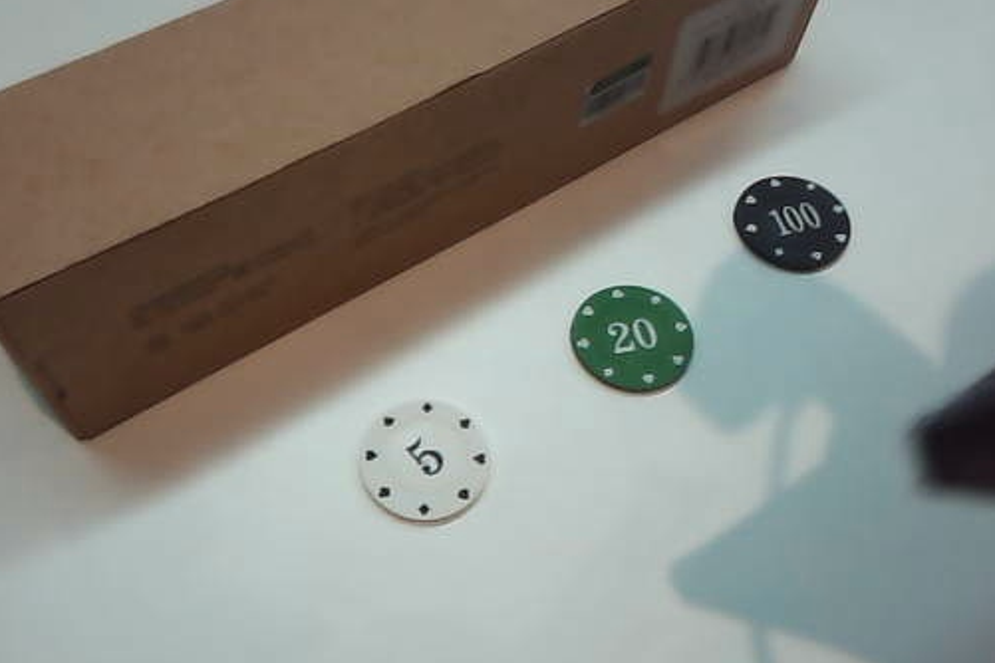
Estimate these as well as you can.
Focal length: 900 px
(1) Across, is the white chip @ column 424, row 455 bigger than 0.02 m? Answer yes or no.
Solution: Yes.
(2) How far away from the viewer does the white chip @ column 424, row 455 sit? [metres]
Solution: About 0.265 m.
